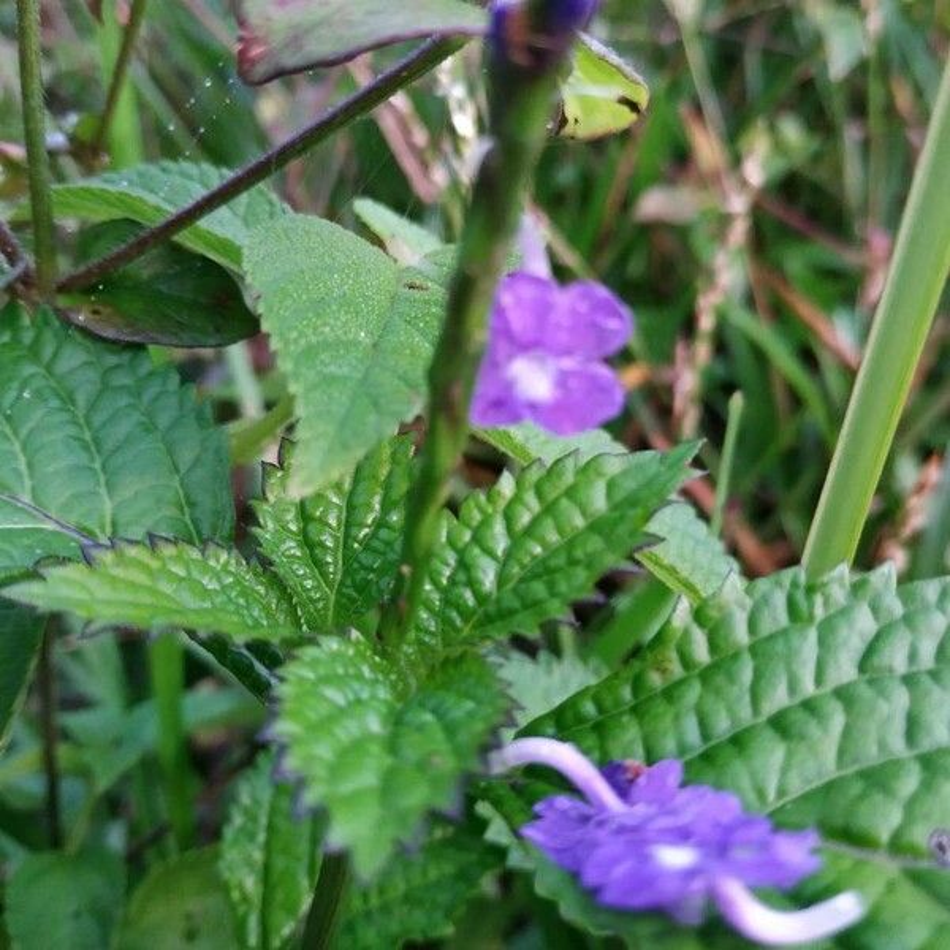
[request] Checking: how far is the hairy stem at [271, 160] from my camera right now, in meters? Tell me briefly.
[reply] Estimated at 0.20 m.
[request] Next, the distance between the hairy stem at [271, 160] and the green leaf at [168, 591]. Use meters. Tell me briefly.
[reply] About 0.05 m apart.
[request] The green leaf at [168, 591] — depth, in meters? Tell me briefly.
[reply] Roughly 0.18 m from the viewpoint.
